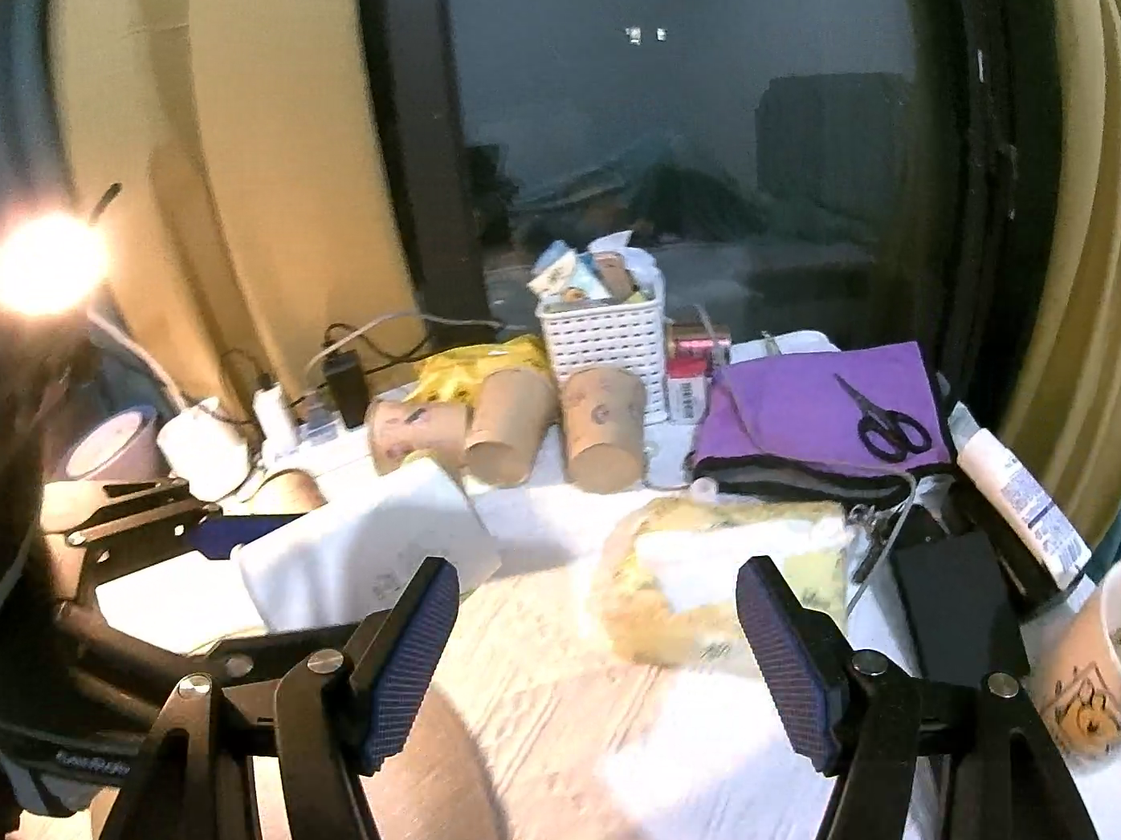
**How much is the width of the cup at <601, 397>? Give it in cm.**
Side to side, the width of the cup at <601, 397> is about 5.7 cm.

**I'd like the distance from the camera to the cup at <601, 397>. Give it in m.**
Relative to the camera, the cup at <601, 397> sits at a depth of 0.368 m.

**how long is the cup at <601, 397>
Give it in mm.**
In the real world, the longest dimension of the cup at <601, 397> is about 98 mm.

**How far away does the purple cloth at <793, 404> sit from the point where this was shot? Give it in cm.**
From the viewpoint of this photo, the purple cloth at <793, 404> is 37.4 cm away.

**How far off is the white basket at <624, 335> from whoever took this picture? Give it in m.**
The distance from the camera to the white basket at <624, 335> is 0.393 m.

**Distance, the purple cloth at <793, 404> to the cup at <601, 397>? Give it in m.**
Taking depth into account, the purple cloth at <793, 404> and the cup at <601, 397> are 0.154 m apart.

